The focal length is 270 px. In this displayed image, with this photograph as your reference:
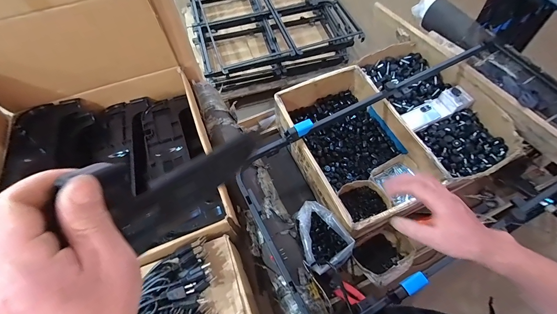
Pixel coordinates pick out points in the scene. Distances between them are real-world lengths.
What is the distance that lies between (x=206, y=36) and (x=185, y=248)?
69.90 inches

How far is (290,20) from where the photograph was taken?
2.193 meters

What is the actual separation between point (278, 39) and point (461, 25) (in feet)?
4.132

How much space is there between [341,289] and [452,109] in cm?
73.9

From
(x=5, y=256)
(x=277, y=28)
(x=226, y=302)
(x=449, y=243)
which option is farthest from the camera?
(x=277, y=28)

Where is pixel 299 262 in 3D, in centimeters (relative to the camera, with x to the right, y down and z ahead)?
(5.3, 27.2, 70.2)

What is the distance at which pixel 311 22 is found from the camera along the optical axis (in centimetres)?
220.4

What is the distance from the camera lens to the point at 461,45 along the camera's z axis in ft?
3.629

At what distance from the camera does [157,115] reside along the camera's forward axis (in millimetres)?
906

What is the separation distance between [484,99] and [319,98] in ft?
1.904

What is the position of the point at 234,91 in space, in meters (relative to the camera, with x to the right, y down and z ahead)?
(-0.310, -0.456, 1.907)

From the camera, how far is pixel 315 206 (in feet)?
2.530

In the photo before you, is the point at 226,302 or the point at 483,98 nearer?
the point at 226,302

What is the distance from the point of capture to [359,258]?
0.867 meters

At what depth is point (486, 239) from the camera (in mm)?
388

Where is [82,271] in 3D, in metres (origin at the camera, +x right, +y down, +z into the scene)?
(-0.130, 0.076, 0.181)

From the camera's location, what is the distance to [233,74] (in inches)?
72.06

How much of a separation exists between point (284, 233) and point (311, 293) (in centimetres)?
15.6

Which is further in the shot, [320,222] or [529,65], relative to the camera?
[529,65]

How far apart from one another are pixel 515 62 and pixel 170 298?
124.7 cm

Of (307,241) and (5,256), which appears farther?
(307,241)

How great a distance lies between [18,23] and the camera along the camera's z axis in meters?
0.659

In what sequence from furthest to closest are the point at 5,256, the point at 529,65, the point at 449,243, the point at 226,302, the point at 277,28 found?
the point at 277,28 > the point at 529,65 > the point at 226,302 > the point at 449,243 > the point at 5,256
